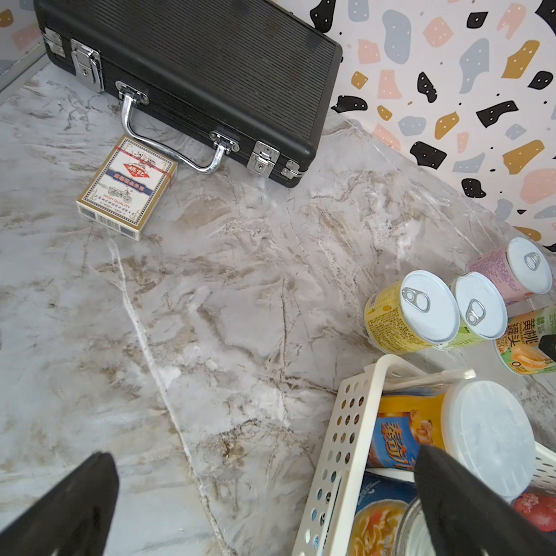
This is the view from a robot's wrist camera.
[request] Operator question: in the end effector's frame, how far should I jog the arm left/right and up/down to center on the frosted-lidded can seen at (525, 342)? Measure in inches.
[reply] 12.7 right, 5.6 down
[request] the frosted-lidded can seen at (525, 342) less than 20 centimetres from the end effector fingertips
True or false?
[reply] False
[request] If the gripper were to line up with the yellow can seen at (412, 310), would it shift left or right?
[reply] right
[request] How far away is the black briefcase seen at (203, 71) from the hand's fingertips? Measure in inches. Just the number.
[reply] 13.9
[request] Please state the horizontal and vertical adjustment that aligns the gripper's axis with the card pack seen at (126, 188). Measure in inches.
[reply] 5.3 left, 1.3 up
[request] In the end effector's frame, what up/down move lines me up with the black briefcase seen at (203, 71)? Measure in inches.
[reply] 5.1 up
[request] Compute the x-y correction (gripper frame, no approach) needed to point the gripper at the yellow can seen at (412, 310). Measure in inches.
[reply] 5.7 right, 2.8 down
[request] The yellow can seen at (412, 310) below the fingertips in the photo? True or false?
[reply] False
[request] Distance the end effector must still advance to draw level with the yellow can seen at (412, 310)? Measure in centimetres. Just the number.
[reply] 20.7
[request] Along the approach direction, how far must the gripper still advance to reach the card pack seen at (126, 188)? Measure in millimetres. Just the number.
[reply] 245
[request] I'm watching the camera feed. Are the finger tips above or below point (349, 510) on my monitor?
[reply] Above
